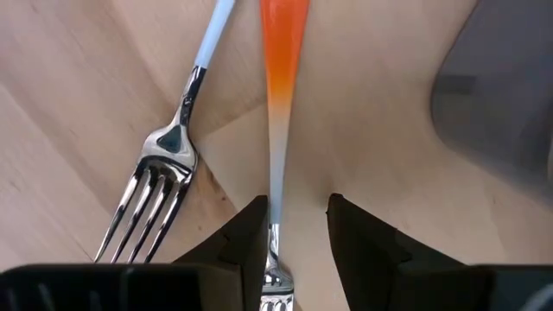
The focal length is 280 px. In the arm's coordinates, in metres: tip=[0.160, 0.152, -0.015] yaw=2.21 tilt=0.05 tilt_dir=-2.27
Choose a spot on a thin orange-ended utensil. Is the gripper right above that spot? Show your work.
Thin orange-ended utensil: at (289, 30)
Spot straight below the gripper: (301, 204)
Error right in the picture ≈ -0.006 m
Error up in the picture ≈ 0.062 m
Picture right, in the arm's axes = (cos(yaw), sin(yaw)) = (cos(2.21), sin(2.21)) = (-0.597, 0.803)
Picture up, in the arm's axes = (-sin(yaw), cos(yaw)) = (-0.803, -0.597)
Move = error right × picture right + error up × picture up = -0.006 × (-0.597, 0.803) + 0.062 × (-0.803, -0.597) = (-0.046, -0.042) m
Goal = tip + move = (0.160, 0.152) + (-0.046, -0.042) = (0.114, 0.110) m
Distance to move = √((-0.046)² + (-0.042)²) = 0.062 m
Lined up (within 0.02 m)? 0.062 ≥ 0.02, so no
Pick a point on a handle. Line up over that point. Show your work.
Handle: at (219, 21)
Spot straight below the gripper: (301, 204)
Error right in the picture ≈ -0.027 m
Error up in the picture ≈ 0.064 m
Picture right, in the arm's axes = (cos(yaw), sin(yaw)) = (cos(2.21), sin(2.21)) = (-0.597, 0.803)
Picture up, in the arm's axes = (-sin(yaw), cos(yaw)) = (-0.803, -0.597)
Move = error right × picture right + error up × picture up = -0.027 × (-0.597, 0.803) + 0.064 × (-0.803, -0.597) = (-0.035, -0.060) m
Goal = tip + move = (0.160, 0.152) + (-0.035, -0.060) = (0.125, 0.092) m
Distance to move = √((-0.035)² + (-0.060)²) = 0.069 m
Lined up before moving (within 0.02 m)? 0.069 ≥ 0.02, so no
